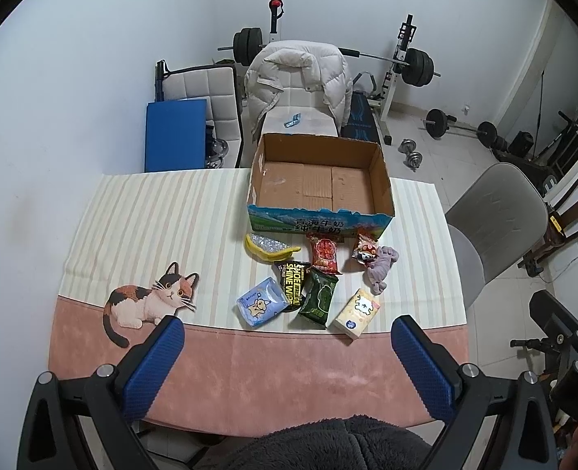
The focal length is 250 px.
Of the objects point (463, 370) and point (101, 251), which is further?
point (101, 251)

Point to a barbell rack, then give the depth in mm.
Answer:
(403,60), 1431 mm

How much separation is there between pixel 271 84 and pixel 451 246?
1213 mm

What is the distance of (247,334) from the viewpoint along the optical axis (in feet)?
1.650

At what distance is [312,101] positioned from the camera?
1.356 meters

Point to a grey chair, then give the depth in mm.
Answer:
(497,219), 793 mm

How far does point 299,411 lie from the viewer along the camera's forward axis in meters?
0.423

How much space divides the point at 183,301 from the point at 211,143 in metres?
0.906

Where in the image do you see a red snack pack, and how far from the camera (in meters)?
(325,255), 0.569 meters

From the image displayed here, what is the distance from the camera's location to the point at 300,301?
52.5cm

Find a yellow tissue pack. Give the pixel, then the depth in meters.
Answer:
(353, 313), 0.491 meters

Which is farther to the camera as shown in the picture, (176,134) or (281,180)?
(176,134)

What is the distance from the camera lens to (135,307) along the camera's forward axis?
512 millimetres

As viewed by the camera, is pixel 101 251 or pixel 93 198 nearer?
pixel 101 251

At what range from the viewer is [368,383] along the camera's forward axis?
17.91 inches

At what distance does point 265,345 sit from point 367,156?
587mm

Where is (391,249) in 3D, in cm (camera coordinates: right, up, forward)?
(24.9, -3.3, 57.1)

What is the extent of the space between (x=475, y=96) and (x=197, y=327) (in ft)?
9.812

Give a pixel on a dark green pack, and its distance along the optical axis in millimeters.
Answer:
[318, 298], 500 millimeters

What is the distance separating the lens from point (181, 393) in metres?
0.426

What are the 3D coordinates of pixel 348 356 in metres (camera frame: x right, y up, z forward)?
(0.129, -0.262, 0.485)

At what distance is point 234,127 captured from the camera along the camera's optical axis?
3.836 feet

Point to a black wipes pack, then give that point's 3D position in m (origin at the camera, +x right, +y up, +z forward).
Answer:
(294, 285), at (0.012, -0.108, 0.538)
